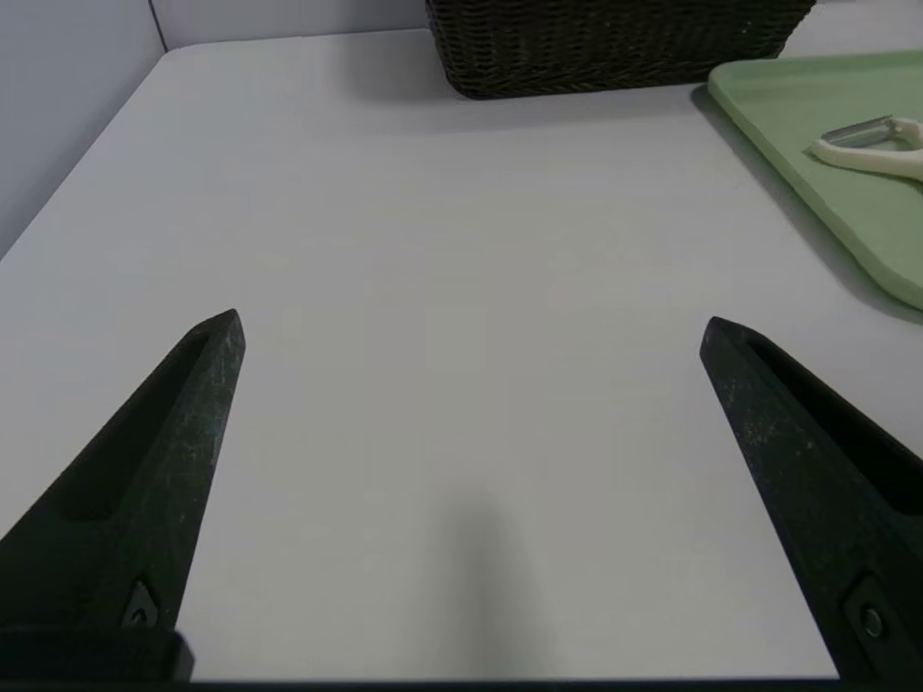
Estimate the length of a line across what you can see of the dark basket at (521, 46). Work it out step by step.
True span ≈ 23.9 cm
Edge pixels: (437, 49), (781, 49)
Span in pixels = 781 − 437 = 344 px
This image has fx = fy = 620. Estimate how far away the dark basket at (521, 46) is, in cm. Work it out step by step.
Depth = focal length × true span / span in pixels = 620 × 23.9 / 344 = 43.1 cm
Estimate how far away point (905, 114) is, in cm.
37.9
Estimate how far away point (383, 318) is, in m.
0.28
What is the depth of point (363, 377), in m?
0.25
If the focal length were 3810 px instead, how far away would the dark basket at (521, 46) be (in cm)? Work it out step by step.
Depth = focal length × true span / span in pixels = 3810 × 23.9 / 344 = 264.7 cm
